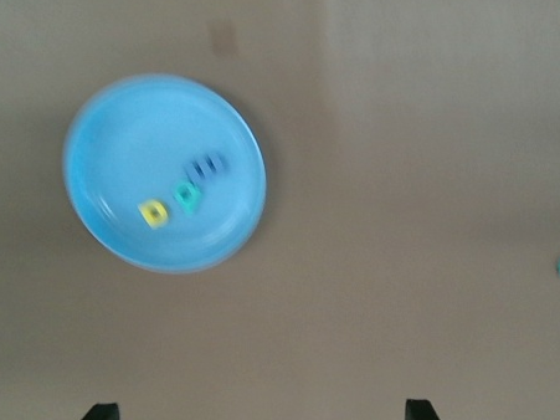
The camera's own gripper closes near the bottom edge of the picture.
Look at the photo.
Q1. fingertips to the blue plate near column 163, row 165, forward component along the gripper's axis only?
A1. Approx. 34.4 cm.

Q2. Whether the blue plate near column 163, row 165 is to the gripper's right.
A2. no

